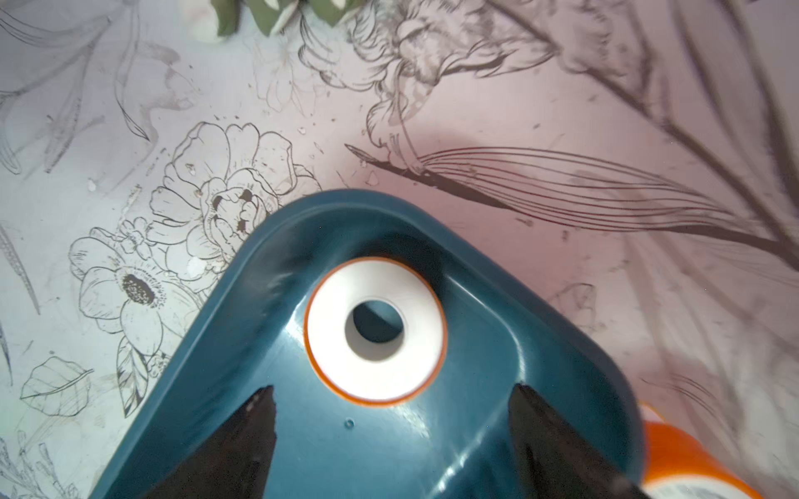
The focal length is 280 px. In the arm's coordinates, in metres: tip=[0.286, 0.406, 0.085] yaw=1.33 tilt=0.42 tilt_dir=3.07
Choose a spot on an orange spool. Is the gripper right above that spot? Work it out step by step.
Orange spool: at (686, 473)
Going straight down, the gripper lands at: (401, 348)
Gap right in the picture ≈ 0.117 m
Gap up in the picture ≈ -0.036 m
Picture right, in the arm's axes = (cos(yaw), sin(yaw)) = (cos(1.33), sin(1.33)) = (0.238, 0.971)
Picture up, in the arm's axes = (-sin(yaw), cos(yaw)) = (-0.971, 0.238)
Move = gap right * picture right + gap up * picture up = 0.117 * (0.238, 0.971) + (-0.036) * (-0.971, 0.238) = (0.063, 0.105) m
New position = tip + move = (0.286, 0.406) + (0.063, 0.105) = (0.349, 0.511) m
Length of the move = sqrt(0.063^2 + 0.105^2) = 0.122 m
Lined up (within 0.02 m)? 0.122 >= 0.02, so no
